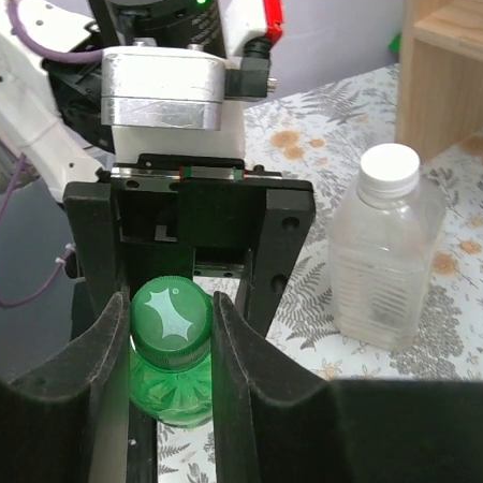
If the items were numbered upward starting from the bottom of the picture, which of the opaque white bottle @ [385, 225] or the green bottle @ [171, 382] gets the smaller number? the green bottle
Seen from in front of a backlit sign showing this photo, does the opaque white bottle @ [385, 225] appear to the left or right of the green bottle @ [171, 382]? right
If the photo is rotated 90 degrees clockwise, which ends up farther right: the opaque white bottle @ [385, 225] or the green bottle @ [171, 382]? the opaque white bottle
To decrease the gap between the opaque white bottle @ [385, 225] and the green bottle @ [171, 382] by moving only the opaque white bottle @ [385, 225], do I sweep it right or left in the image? left
